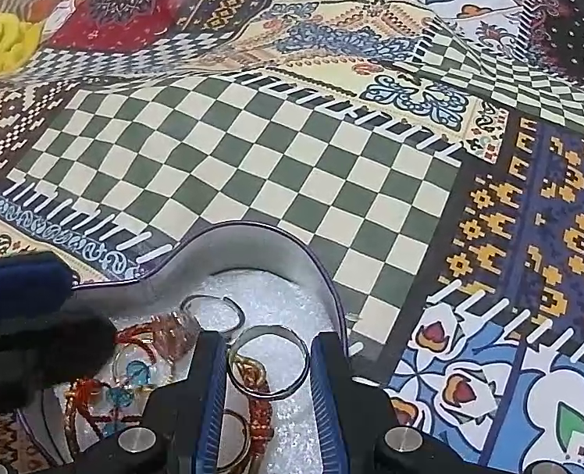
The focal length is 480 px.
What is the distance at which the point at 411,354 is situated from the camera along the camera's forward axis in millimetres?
161

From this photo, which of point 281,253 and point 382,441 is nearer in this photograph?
point 382,441

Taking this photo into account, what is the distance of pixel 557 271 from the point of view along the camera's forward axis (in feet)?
0.583

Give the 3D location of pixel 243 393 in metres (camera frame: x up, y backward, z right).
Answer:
(-0.044, -0.130, -0.013)

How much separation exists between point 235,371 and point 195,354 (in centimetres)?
2.9

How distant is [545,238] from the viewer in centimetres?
18.6

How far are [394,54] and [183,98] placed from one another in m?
0.186

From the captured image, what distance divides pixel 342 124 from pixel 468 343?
0.369 feet

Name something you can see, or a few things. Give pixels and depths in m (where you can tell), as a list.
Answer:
- heart-shaped tin (306,276): 0.148 m
- patchwork bedspread (276,151): 0.211 m
- silver ring (272,374)

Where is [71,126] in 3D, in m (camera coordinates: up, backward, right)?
(0.059, -0.232, -0.116)

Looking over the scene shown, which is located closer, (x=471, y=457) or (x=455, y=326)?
(x=471, y=457)

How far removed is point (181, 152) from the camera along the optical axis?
209 millimetres

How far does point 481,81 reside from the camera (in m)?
0.262

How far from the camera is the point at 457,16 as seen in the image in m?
0.420

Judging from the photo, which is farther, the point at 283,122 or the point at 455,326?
the point at 283,122

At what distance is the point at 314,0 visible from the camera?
423 mm

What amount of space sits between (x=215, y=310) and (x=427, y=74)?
0.603 feet

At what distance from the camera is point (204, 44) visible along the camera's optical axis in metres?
0.408
